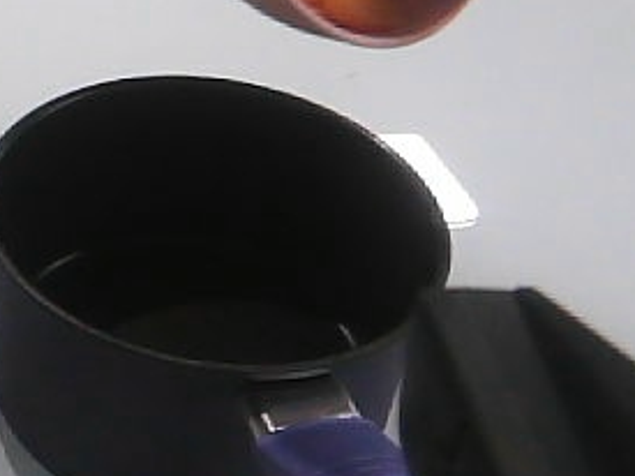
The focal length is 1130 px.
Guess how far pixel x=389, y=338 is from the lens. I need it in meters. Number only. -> 0.370
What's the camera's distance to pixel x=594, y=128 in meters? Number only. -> 0.673
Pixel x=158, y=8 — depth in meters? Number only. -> 0.701
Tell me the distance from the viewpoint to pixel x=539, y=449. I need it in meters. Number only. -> 0.096
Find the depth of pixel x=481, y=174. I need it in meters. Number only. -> 0.614
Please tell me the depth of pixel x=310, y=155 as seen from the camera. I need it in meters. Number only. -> 0.466
